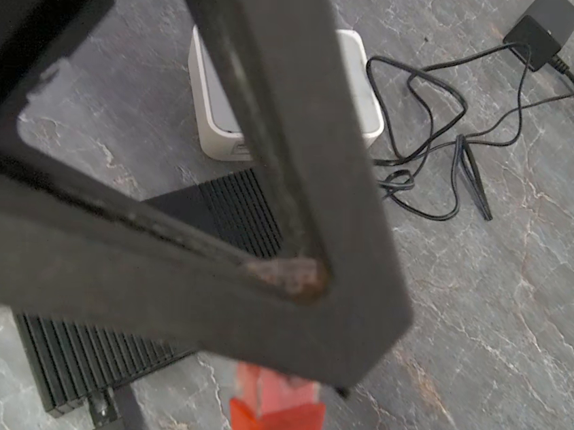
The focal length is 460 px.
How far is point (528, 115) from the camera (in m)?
0.34
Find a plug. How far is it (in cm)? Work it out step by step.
Position in the image: (543, 28)
Edge pixels: (517, 56), (569, 2)
Apparent span = sqrt((569 - 517)^2 + (56 - 2)^2) = 75 px
Real span: about 5.4 cm
Depth = focal length * real span / apparent span = 460 * 5.4 / 75 = 33.1 cm
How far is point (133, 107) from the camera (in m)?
0.24
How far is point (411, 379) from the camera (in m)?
0.25
